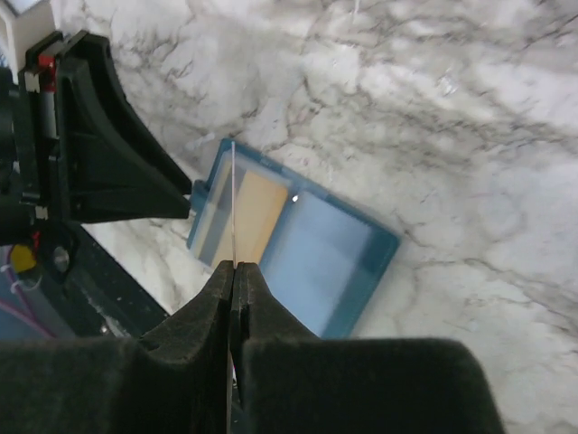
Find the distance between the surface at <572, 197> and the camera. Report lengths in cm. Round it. Approx. 21 cm.
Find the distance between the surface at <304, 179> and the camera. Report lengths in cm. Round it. Approx. 28 cm.
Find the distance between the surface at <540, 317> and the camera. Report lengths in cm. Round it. Approx. 22 cm.
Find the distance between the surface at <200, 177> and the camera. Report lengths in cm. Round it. Approx. 33 cm.
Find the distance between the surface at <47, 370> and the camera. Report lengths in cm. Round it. Approx. 3 cm.
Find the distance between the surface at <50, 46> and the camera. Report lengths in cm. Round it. Approx. 21 cm.
